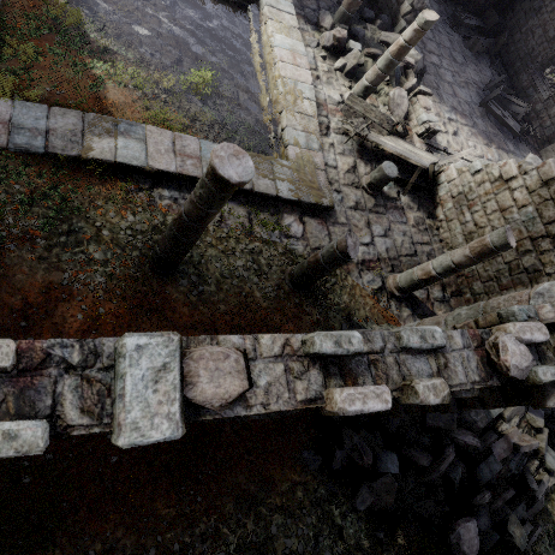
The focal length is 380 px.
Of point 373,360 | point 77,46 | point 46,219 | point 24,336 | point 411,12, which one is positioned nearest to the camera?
point 373,360

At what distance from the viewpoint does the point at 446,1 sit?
21523 millimetres

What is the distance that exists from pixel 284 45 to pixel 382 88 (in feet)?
14.2

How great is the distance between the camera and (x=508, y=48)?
2232 centimetres

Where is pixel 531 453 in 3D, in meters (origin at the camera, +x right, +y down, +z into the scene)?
(6.45, 4.53, 10.62)

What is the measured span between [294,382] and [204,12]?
13.2m

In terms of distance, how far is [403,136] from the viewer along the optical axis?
14103 millimetres

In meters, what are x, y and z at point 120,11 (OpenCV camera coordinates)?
(-4.51, -7.60, 10.61)

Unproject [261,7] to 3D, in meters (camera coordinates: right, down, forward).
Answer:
(-0.62, -9.32, 13.37)

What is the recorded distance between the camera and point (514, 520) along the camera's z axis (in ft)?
32.0

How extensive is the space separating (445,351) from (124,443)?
12.4ft

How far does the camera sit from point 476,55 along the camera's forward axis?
21062 mm

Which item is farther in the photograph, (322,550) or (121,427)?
(322,550)

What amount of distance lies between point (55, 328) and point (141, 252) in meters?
2.29

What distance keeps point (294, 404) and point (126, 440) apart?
156cm

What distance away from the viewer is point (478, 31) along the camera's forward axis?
22.2 m

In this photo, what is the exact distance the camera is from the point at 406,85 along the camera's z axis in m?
15.1

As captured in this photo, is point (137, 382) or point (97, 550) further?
point (97, 550)

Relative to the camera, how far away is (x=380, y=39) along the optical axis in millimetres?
15020

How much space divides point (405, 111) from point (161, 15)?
9121 mm

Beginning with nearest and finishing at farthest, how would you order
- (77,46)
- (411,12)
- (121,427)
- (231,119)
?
(121,427) → (77,46) → (231,119) → (411,12)

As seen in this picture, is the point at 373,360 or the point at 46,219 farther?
the point at 46,219

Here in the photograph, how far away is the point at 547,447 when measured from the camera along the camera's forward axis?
11389 mm
